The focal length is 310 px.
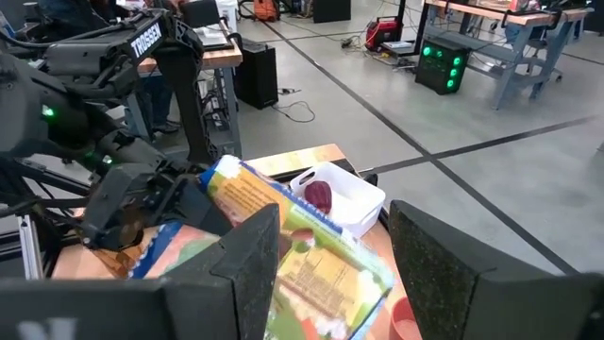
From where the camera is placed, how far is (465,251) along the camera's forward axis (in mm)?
69

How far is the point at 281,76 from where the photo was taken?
3.828 metres

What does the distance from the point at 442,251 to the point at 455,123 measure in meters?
3.133

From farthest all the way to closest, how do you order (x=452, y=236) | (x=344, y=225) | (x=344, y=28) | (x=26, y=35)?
(x=344, y=28) > (x=26, y=35) > (x=344, y=225) > (x=452, y=236)

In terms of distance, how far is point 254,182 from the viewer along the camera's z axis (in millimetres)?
298

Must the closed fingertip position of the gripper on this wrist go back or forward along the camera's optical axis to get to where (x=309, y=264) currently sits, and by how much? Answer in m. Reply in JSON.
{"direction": "forward", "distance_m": 0.185}

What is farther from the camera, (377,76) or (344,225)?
(377,76)

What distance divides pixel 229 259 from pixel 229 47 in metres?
2.012

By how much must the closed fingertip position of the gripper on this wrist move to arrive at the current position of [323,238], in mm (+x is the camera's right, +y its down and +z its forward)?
(10, 49, 185)

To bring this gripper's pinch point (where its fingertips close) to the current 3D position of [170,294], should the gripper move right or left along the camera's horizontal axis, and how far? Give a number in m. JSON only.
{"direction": "left", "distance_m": 0.027}

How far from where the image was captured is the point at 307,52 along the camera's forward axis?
4.616m

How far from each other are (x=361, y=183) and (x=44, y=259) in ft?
2.318

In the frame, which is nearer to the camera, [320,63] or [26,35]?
[26,35]

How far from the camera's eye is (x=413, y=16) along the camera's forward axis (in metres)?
4.648

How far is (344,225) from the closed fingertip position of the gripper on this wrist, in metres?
0.536

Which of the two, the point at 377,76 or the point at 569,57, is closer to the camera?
the point at 377,76

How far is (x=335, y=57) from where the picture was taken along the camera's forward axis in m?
4.421

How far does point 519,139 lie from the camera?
8.425 feet

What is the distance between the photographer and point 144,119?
1.977 meters

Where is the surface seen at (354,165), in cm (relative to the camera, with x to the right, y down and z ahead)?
(39.8, -1.8, 232.1)

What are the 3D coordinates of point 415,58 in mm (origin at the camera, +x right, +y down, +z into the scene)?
(1585, -1526, 4246)

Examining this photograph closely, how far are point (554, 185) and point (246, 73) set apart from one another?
2672 millimetres

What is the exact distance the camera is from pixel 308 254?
295 millimetres

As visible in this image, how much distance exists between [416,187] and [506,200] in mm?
553

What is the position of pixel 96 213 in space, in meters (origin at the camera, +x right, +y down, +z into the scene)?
(-0.152, 0.034, 0.227)

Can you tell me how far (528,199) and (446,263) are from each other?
2.378m

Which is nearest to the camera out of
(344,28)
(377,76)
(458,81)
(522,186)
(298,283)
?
(298,283)
